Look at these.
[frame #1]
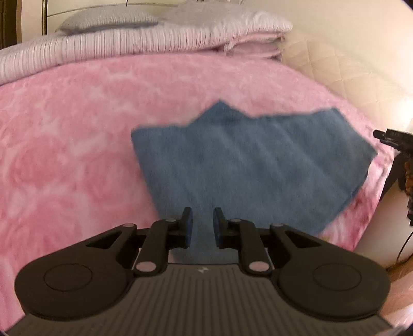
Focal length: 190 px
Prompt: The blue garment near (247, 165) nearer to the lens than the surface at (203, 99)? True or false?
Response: True

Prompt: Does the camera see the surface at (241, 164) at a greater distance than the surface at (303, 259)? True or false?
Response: True

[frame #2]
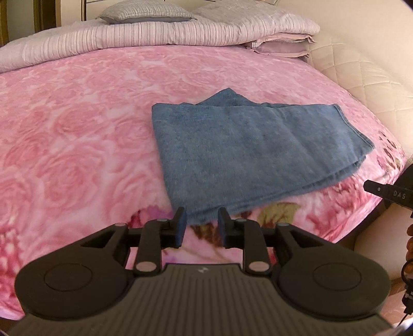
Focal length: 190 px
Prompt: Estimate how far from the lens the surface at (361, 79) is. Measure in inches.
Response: 26 inches

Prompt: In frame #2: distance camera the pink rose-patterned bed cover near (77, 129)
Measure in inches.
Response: 11 inches

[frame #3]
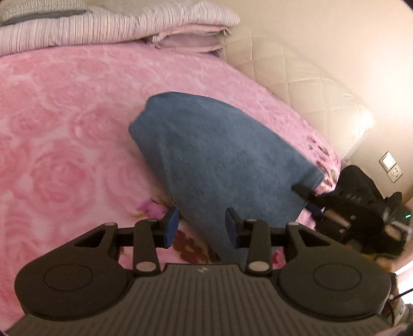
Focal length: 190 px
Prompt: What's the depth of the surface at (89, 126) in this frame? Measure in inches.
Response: 10 inches

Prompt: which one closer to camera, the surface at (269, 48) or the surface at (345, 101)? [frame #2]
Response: The surface at (345, 101)

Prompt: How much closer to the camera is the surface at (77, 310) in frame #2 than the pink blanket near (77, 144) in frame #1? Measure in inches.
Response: 8 inches

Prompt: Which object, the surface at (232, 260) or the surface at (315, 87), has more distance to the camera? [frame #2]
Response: The surface at (315, 87)

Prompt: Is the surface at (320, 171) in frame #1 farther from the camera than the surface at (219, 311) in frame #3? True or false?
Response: True

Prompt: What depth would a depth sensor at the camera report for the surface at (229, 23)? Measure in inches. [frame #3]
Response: 28 inches

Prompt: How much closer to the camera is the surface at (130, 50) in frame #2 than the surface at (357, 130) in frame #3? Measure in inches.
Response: 4 inches

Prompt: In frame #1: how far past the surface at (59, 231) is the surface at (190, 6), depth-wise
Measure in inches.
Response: 23 inches

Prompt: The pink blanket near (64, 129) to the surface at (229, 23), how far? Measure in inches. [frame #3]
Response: 34 inches

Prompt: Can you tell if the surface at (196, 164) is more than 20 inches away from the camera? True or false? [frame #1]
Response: False

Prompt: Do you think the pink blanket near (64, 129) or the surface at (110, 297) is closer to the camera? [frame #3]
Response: The surface at (110, 297)

